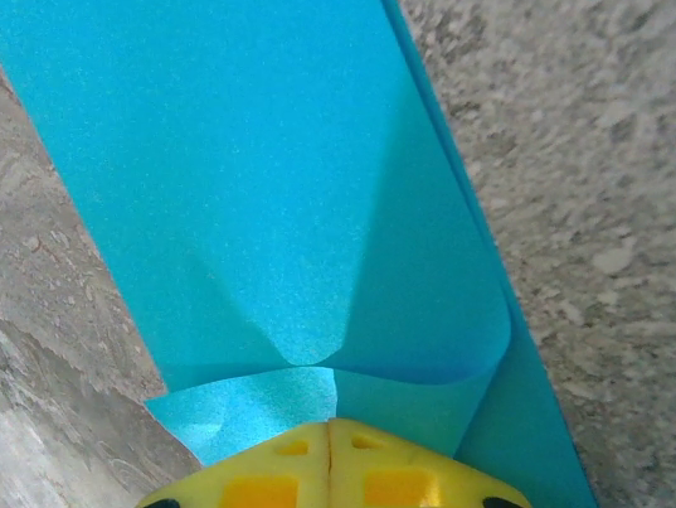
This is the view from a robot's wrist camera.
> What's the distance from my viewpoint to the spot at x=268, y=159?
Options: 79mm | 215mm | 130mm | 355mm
79mm
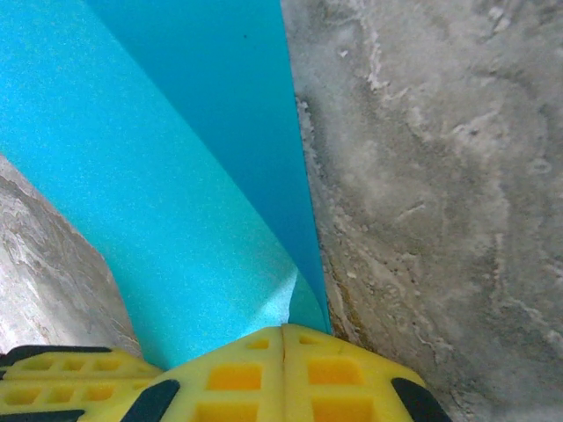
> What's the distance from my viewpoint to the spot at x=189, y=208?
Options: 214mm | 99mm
99mm
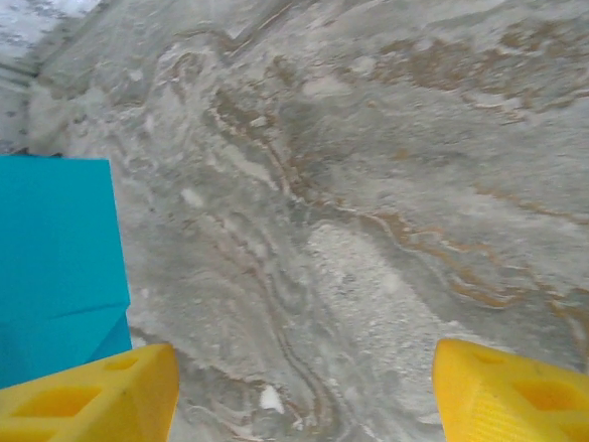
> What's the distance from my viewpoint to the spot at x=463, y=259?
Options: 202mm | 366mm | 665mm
202mm
